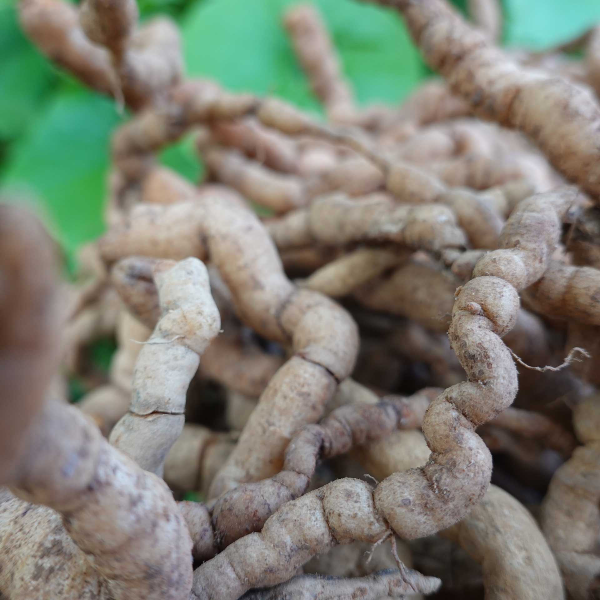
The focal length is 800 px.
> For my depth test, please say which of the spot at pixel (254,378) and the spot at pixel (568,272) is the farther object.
spot at pixel (254,378)
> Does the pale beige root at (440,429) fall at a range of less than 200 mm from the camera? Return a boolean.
True
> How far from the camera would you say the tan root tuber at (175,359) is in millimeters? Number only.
145
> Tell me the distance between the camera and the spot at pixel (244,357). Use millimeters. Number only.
184
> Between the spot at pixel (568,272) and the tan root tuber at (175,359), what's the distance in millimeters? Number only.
74
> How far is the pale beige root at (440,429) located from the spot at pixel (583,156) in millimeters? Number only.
69
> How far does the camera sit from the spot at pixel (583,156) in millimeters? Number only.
163
